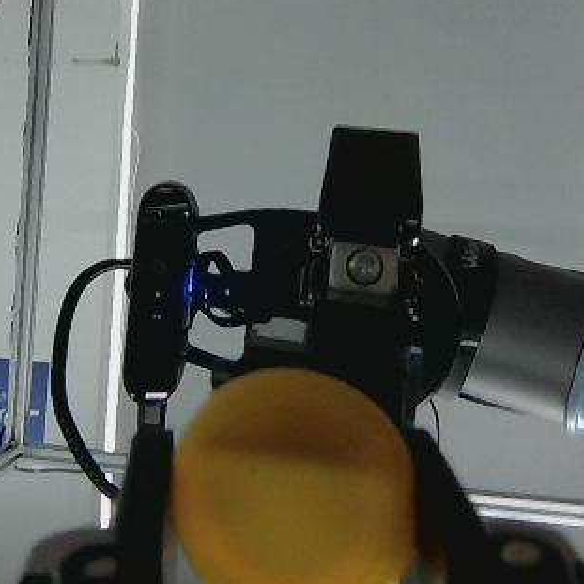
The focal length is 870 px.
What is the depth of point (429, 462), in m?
0.14
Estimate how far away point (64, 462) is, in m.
1.58
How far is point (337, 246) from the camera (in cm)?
25.1
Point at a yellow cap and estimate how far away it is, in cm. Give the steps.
Location: (292, 506)
Edges: (171, 493), (412, 493)
Span in the image = 412 - 171 = 241 px
Real span ≈ 3.8 cm
Distance = focal length × real span / span in the image = 870 × 3.8 / 241 = 13.7 cm
